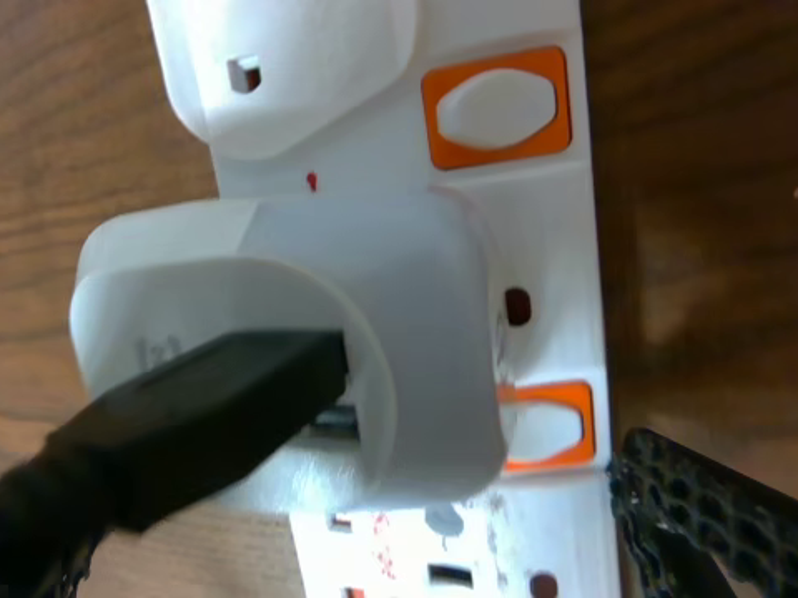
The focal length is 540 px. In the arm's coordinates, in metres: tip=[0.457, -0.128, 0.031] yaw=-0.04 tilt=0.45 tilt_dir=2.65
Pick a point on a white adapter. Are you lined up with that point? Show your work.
White adapter: pixel (200, 271)
Where the gripper would land: (390, 404)
Offset right in the image: about -0.008 m
Offset up in the image: about 0.043 m
Image right, in the arm's axes = (cos(yaw), sin(yaw)) = (cos(-0.04), sin(-0.04)) = (0.999, -0.040)
Image up, in the arm's axes = (-sin(yaw), cos(yaw)) = (0.040, 0.999)
Move = offset right * image right + offset up * image up = -0.008 * (0.999, -0.040) + 0.043 * (0.040, 0.999) = (-0.006, 0.043) m
Goal = tip + move = (0.457, -0.128) + (-0.006, 0.043) = (0.451, -0.085) m
Length of the move = sqrt((-0.006)^2 + 0.043^2) = 0.043 m
Lined up (within 0.02 m)? 0.043 >= 0.02, so no
